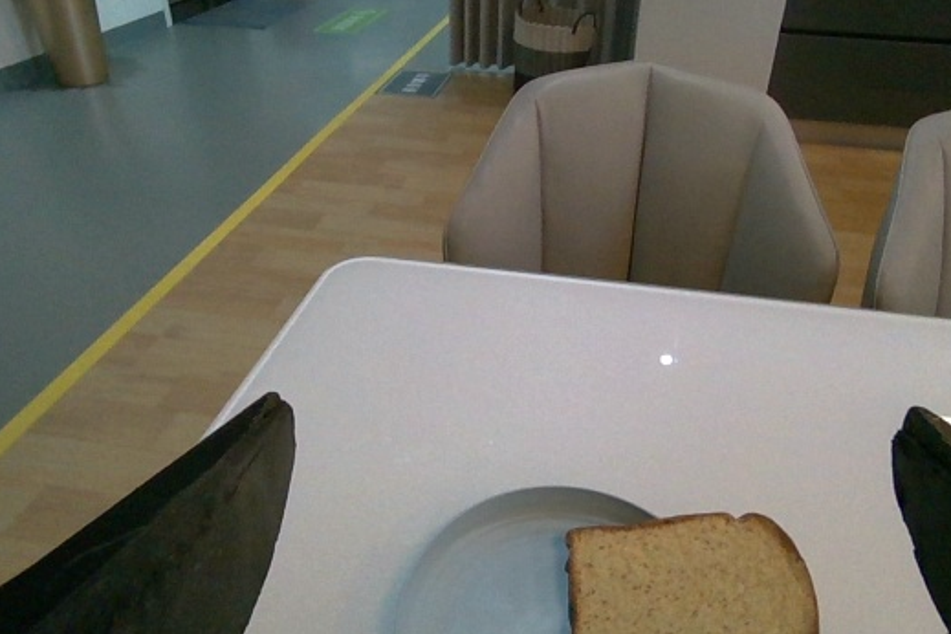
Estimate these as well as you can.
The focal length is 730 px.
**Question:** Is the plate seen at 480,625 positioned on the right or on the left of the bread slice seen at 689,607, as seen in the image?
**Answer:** Left

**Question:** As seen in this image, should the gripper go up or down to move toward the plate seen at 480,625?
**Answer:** Down

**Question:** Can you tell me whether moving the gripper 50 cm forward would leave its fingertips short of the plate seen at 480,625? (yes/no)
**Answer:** No

